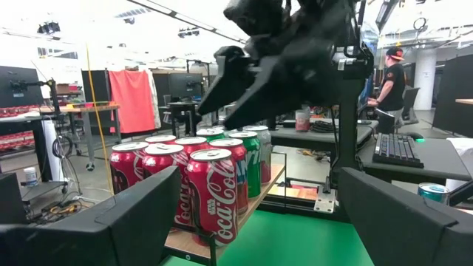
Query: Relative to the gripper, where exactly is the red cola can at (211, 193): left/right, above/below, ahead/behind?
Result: left 4.6 centimetres; down 11.8 centimetres; forward 16.3 centimetres
